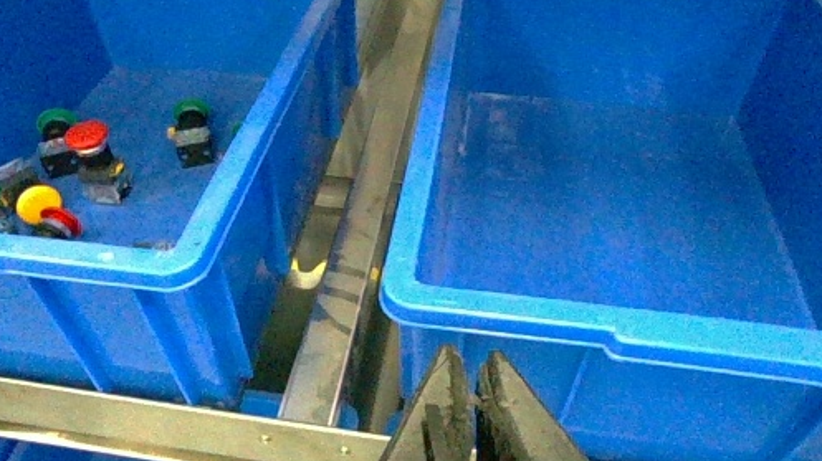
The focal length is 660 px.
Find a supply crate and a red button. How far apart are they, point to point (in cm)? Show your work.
Supply crate: at (129, 268), depth ≈ 35.1 cm
Red button: at (86, 136), depth ≈ 62.0 cm
Difference across the image ≈ 18.7 cm
Depth difference = 62.0 − 35.1 = 26.9 cm
Total distance = √(difference across the image² + depth difference²) = √(18.7² + 26.9²) = 32.8 cm
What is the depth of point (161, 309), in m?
0.392
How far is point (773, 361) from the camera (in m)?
0.307
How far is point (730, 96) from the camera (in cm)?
74.6
